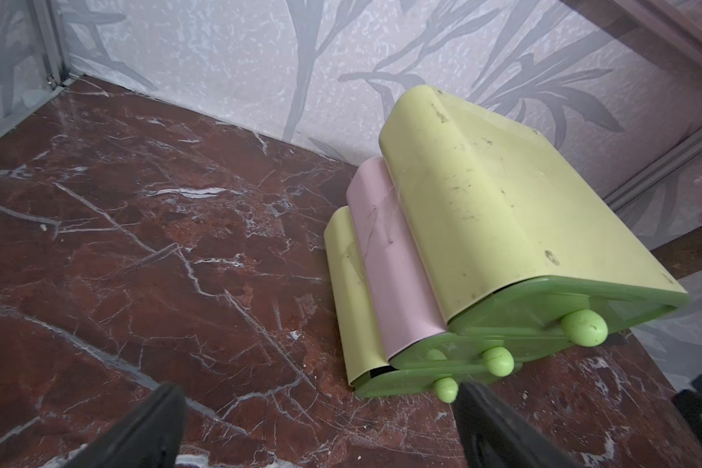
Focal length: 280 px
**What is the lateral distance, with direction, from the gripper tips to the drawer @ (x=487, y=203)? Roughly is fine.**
Approximately 11 centimetres right.

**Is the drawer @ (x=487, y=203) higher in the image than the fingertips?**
Yes.

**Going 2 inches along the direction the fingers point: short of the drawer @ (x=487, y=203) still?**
yes

